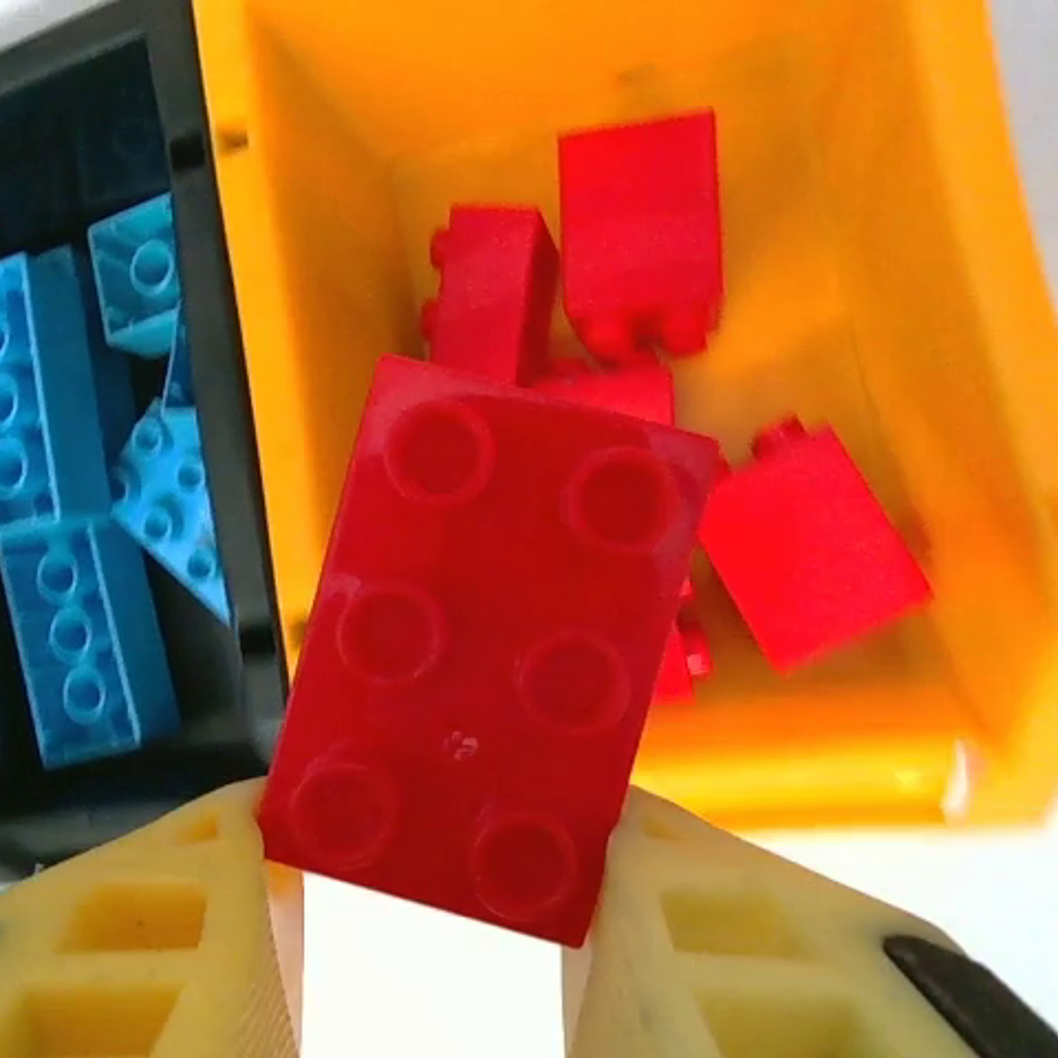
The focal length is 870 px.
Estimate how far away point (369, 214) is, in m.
0.194
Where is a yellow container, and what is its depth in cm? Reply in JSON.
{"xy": [891, 318], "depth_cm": 15.8}
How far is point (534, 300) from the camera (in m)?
0.187
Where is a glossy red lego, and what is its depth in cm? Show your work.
Pixel: (640, 199)
Opposite edges: (560, 243), (718, 234)
Size in the image = sqrt((718 - 560)^2 + (243 - 234)^2) = 158 px
Actual size: about 3.1 cm
Distance from the camera = focal length * actual size / size in the image = 870 * 3.1 / 158 = 17.1 cm
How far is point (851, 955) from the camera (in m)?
0.061
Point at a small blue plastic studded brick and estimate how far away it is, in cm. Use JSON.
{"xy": [159, 474], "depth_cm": 21.9}
